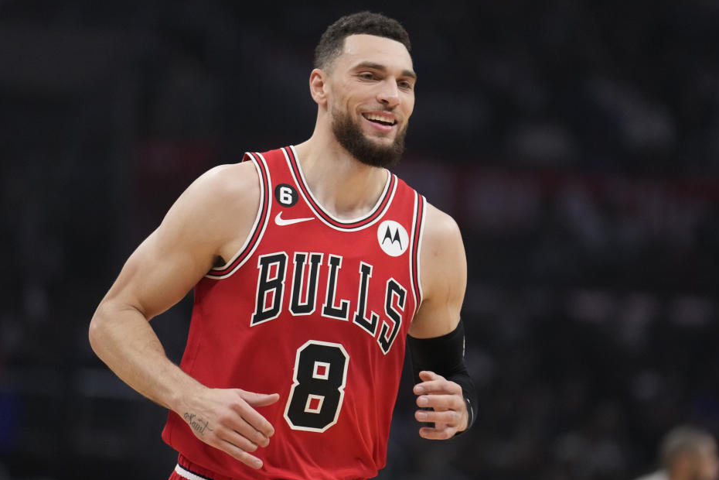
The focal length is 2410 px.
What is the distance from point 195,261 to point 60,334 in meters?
21.2

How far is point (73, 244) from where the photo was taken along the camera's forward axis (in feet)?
109

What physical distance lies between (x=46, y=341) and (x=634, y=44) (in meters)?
15.3

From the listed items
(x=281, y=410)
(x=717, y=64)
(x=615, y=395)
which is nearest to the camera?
(x=281, y=410)

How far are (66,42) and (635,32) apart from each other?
957cm

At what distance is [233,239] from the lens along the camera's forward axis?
6601 millimetres

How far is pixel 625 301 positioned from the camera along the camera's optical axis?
31468 mm

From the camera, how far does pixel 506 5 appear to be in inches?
1592

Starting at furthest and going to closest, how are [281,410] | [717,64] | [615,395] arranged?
1. [717,64]
2. [615,395]
3. [281,410]

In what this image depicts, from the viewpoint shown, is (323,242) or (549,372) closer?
(323,242)

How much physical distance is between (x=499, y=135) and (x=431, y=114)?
4.74 ft

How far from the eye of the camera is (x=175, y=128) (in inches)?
1305

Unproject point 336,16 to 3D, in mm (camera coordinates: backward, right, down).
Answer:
(-38343, -362, -3546)

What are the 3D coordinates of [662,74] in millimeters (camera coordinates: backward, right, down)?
(-38710, 4882, -2656)

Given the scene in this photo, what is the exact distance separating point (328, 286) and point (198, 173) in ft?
81.6

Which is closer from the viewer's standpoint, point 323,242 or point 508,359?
point 323,242

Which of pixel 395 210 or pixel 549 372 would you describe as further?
pixel 549 372

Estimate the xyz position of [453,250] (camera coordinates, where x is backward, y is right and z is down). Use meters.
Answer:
(-7.20, 0.28, 0.03)

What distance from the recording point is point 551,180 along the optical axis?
107ft

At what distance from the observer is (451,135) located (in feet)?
118

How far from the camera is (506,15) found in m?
40.1

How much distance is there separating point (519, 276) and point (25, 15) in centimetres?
939

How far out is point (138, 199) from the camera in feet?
104
